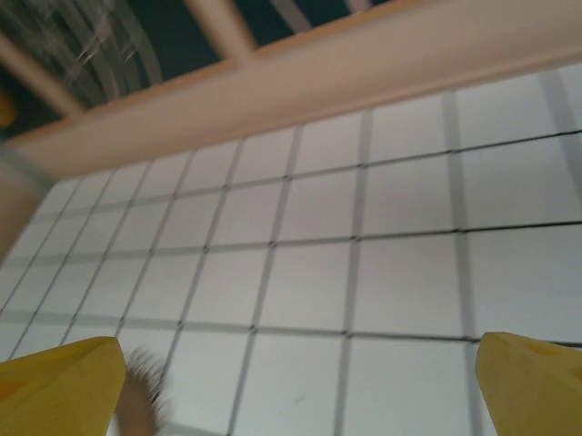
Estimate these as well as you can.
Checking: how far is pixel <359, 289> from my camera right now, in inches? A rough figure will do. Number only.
13
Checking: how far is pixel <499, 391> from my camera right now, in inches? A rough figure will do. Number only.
3
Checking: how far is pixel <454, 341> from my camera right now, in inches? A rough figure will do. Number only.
11
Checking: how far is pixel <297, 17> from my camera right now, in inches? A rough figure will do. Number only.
17
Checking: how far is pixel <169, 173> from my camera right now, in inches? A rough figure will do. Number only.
24
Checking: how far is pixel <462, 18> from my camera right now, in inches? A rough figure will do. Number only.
15
